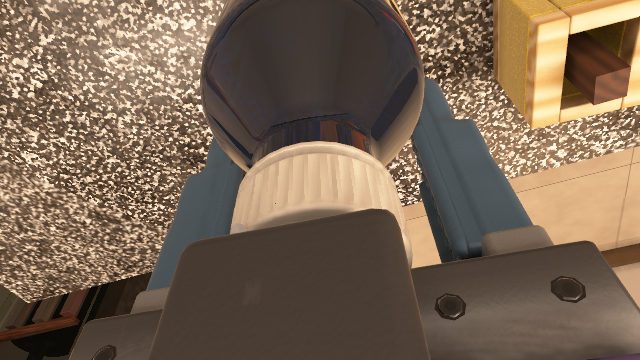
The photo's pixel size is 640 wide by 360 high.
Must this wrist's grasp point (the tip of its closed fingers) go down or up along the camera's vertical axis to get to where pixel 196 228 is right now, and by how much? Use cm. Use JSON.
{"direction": "down", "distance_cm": 3.1}

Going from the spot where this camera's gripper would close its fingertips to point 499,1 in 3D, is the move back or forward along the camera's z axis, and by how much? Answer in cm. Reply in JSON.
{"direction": "forward", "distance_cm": 23.4}

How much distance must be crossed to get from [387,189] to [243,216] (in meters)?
0.026

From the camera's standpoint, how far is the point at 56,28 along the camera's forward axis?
0.419 m

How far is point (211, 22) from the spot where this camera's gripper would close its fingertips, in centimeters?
31.7

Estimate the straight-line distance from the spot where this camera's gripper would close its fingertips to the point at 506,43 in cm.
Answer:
31.8

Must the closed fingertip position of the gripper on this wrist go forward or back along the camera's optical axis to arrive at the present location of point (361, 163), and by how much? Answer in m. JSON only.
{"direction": "back", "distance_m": 0.081}

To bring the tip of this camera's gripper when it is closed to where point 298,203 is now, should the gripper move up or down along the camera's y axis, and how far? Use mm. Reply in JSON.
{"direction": "down", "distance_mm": 21}

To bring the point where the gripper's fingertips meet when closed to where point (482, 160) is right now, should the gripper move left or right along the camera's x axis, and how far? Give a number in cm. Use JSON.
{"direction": "right", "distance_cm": 3.7}

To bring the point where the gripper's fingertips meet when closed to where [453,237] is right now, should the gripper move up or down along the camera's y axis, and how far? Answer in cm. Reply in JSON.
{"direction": "down", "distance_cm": 3.0}

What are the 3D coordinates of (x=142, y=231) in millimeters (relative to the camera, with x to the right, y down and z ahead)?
(-262, 76, 617)

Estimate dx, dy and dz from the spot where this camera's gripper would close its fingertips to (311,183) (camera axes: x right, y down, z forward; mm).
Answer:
(-5, 18, -88)

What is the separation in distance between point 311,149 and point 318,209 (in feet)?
0.052

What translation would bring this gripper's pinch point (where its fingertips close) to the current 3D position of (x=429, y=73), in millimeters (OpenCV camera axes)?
(117, -100, 303)

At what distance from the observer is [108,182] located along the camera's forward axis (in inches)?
21.78

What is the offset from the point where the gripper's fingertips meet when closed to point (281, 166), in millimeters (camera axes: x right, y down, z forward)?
(-11, 15, -83)

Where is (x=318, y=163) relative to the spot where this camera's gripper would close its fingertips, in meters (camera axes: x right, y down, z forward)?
(-0.004, 0.015, -0.084)

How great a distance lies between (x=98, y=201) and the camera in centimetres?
57.5

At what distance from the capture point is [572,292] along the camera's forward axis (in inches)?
2.48
